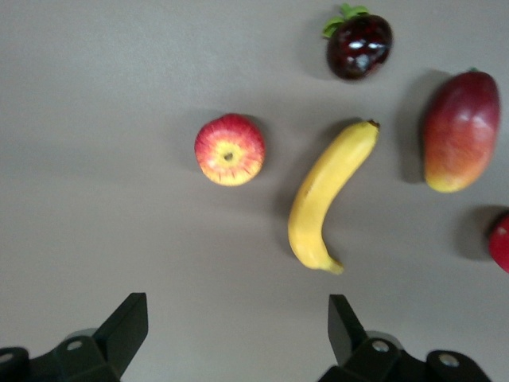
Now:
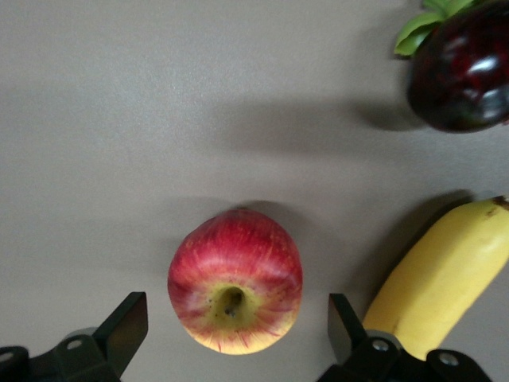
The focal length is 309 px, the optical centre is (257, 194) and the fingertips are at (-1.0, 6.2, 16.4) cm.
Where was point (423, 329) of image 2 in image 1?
[325, 184]
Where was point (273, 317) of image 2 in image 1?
[248, 162]
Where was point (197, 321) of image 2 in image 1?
[210, 163]
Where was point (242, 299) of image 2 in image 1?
[232, 155]
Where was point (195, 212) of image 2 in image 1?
[205, 117]
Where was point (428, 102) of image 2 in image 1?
[333, 62]
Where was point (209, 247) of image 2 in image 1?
[220, 123]
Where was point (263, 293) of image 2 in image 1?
[244, 148]
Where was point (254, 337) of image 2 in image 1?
[238, 172]
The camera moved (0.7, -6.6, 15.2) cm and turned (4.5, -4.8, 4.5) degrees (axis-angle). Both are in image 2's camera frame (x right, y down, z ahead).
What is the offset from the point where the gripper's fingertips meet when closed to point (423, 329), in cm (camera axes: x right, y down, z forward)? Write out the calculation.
Same point in image 1: (325, 184)
Lens distortion: small
With the camera's turn undone = (325, 184) rotated by (-4.5, 4.8, -4.5) degrees = (353, 202)
Parallax in y = 202 − 329 = -127 px
Pixels from centre = 202 − 194 = 8 px
Depth = (focal length × move down − pixels from centre × move ahead) / parallax = (309 × (-6.6) − 8 × 15.2) / (-127) = (-2039.4 − 121.6) / (-127) = -2161 / (-127) = 17.0 cm
Right of the camera ≈ 9.3 cm
Down from the camera ≈ 7.5 cm
From the fingertips = (right, down, depth) − fingertips = (9.3, 7.5, 17.0) − (-1.0, 6.2, 16.4) = (10.3, 1.3, 0.6) cm
Between the fingers? no
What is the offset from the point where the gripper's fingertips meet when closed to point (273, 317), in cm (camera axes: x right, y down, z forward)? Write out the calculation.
Same point in image 1: (248, 162)
Lens distortion: small
With the camera's turn undone = (248, 162) rotated by (-4.5, 4.8, -4.5) degrees = (272, 186)
Parallax in y = 186 − 317 = -131 px
Pixels from centre = 186 − 194 = -8 px
Depth = (focal length × move down − pixels from centre × move ahead) / parallax = (309 × (-6.6) − (-8) × 15.2) / (-131) = (-2039.4 − (-121.6)) / (-131) = -1917.8 / (-131) = 14.6 cm
Right of the camera = (x − centre x) × depth / focal length = (273 − 257) × 14.6 / 309 = 0.8 cm
Down from the camera = (y − centre y) × depth / focal length = (317 − 194) × 14.6 / 309 = 5.8 cm
From the fingertips = (right, down, depth) − fingertips = (0.8, 5.8, 14.6) − (-1.0, 6.2, 16.4) = (1.8, -0.4, -1.8) cm
Between the fingers? yes
